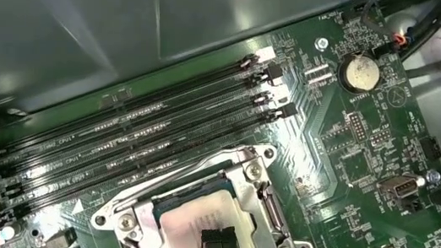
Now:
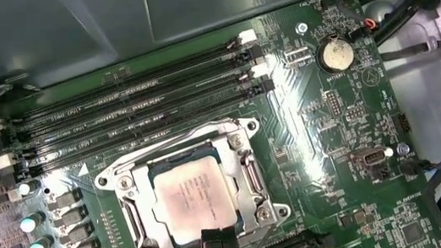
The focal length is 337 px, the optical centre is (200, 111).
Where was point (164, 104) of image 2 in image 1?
[170, 130]
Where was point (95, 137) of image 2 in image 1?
[91, 170]
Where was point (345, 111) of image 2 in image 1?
[370, 135]
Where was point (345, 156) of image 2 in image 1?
[371, 185]
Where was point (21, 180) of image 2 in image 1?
[4, 223]
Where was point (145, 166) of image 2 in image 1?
[150, 202]
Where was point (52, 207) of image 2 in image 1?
out of view
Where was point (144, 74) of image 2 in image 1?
[147, 96]
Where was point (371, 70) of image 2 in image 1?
[397, 89]
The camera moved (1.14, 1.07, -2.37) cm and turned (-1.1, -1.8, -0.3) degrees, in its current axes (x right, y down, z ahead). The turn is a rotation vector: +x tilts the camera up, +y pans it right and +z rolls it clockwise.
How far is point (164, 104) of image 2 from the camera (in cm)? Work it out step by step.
Match in image 1: (170, 130)
Lens distortion: small
Corrected for the turn = (170, 130) rotated by (1.1, 1.8, 0.3) degrees = (181, 123)
Shift in y = 123 - 104 = 19 px
Pixels from centre = 123 - 111 = 12 px
Depth = (focal length * move down - pixels from centre * move ahead) / shift = (337 * 1.07 - 12 * (-2.37)) / 19 = (360.59 - (-28.44)) / 19 = 389.03 / 19 = 20.5 cm
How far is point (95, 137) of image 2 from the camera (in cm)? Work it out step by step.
Match in image 1: (91, 170)
Lens distortion: small
Corrected for the turn = (91, 170) rotated by (1.1, 1.8, 0.3) degrees = (103, 162)
Shift in y = 162 - 137 = 25 px
Pixels from centre = 162 - 111 = 51 px
Depth = (focal length * move down - pixels from centre * move ahead) / shift = (337 * 1.07 - 51 * (-2.37)) / 25 = (360.59 - (-120.87)) / 25 = 481.46 / 25 = 19.3 cm
